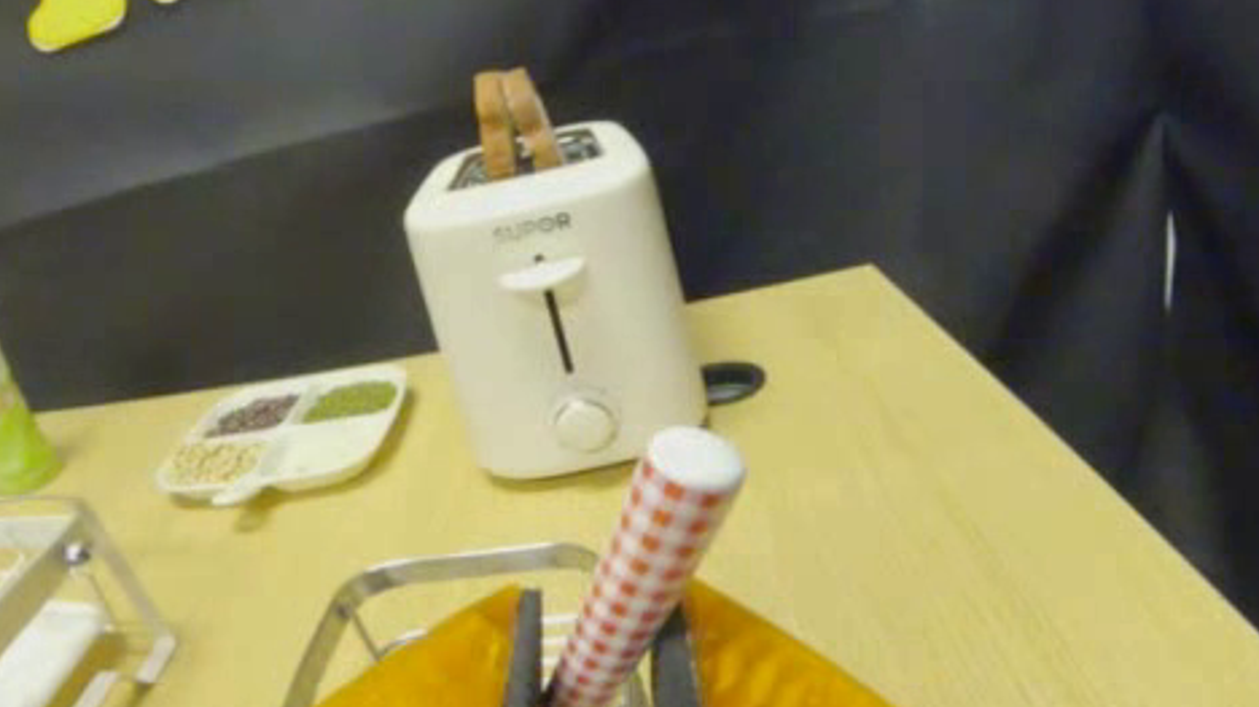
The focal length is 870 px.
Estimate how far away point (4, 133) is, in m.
0.685
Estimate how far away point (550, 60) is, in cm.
71.9
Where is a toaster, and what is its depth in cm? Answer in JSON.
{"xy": [536, 248], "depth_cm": 39.6}
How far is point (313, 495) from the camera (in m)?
0.464
